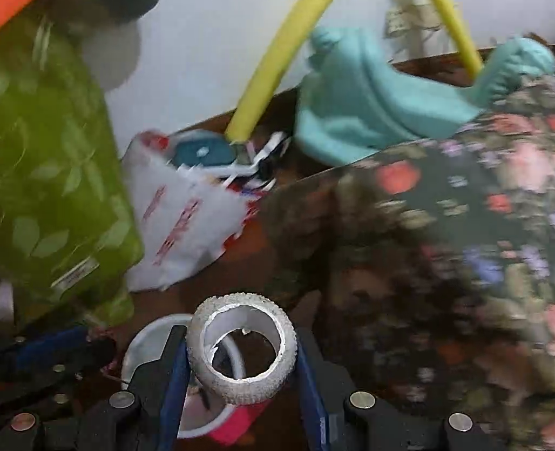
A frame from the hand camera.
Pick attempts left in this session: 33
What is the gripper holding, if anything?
The gripper is holding a speckled, whitish-grey ring.
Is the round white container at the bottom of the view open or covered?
open
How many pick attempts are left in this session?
33 pick attempts
The white plastic bag seen at [181, 221] to pixel [380, 329], how far? No need to be exact.
44 cm
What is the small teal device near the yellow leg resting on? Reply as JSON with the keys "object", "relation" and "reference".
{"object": "small teal device", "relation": "on", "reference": "white plastic bag with red print"}
